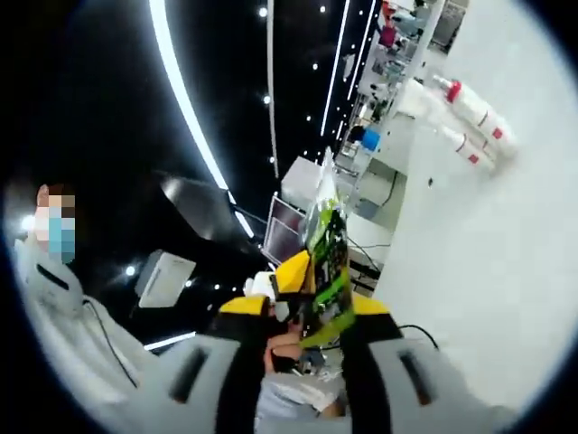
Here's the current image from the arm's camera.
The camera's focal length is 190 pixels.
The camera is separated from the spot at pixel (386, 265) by 48.5 cm.
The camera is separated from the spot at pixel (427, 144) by 52.9 cm.
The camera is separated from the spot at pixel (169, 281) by 212.1 cm.
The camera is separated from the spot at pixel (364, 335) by 6.6 cm.
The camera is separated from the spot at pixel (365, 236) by 197.3 cm.
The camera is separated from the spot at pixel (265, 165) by 410.0 cm.
